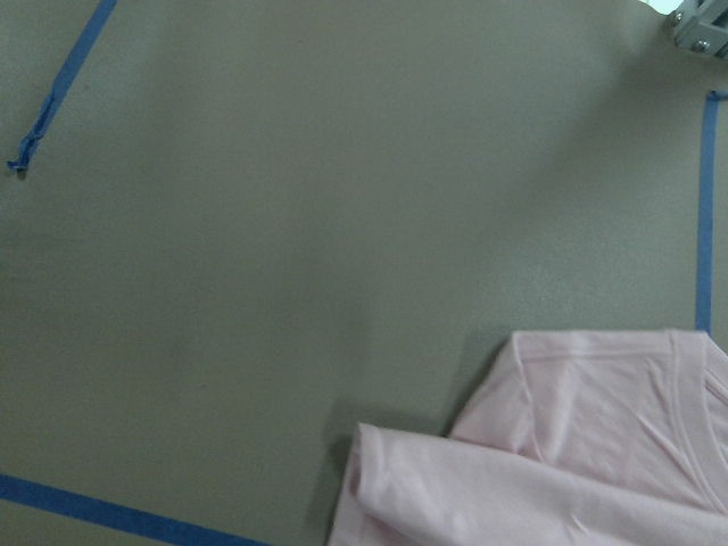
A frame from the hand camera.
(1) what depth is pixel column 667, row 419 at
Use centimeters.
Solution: About 28.8 cm.
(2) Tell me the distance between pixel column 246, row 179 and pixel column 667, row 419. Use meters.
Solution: About 0.269 m.
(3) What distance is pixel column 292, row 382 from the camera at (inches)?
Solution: About 10.6 in.
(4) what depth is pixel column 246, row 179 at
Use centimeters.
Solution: About 30.2 cm.
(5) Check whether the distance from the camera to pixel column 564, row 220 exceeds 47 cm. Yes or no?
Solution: No.
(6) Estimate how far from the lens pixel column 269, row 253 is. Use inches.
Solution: About 11.4 in.
